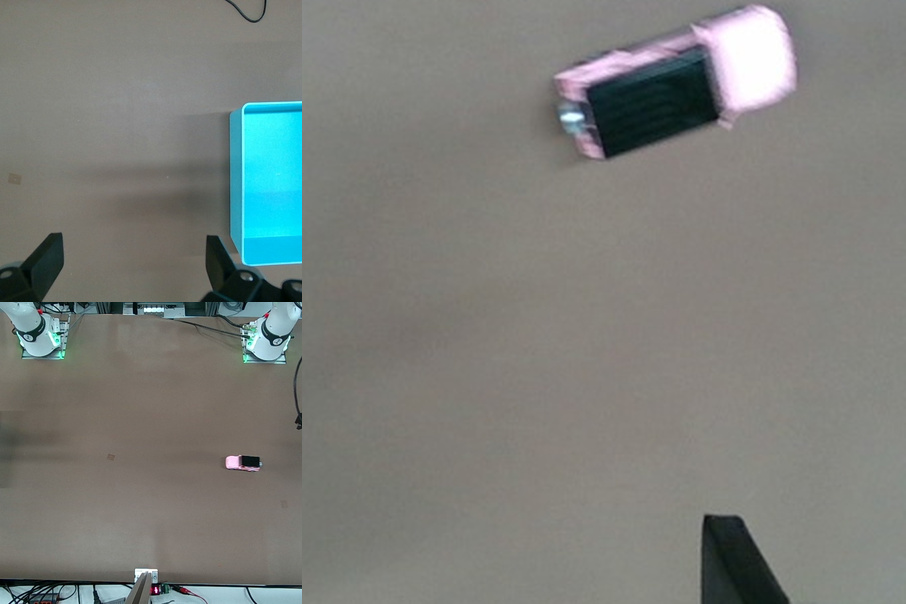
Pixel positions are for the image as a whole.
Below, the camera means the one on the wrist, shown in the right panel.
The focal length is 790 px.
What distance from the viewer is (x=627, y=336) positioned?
523 millimetres

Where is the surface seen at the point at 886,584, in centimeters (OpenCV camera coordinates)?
(21.4, 21.5, 64.1)

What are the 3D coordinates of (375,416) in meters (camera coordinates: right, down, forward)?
(-0.155, 0.078, 0.526)

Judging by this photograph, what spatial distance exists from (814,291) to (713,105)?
14.6 centimetres

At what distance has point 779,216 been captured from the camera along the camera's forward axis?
0.500 m

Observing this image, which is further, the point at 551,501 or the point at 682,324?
the point at 551,501

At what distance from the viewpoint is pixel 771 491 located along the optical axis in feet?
1.937

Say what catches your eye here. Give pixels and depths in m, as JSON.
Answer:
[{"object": "jeep", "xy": [678, 86], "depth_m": 0.447}]

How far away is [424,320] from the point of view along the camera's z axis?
50.0cm

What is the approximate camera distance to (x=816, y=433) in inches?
22.57

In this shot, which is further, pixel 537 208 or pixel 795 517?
pixel 795 517

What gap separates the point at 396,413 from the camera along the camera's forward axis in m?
0.526

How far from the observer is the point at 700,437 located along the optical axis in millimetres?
563

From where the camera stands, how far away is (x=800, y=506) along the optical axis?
0.599 metres

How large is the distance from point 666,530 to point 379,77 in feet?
1.242

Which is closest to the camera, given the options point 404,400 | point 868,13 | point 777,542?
point 868,13

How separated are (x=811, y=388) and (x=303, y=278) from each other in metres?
0.347

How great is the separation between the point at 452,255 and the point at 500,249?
0.031m
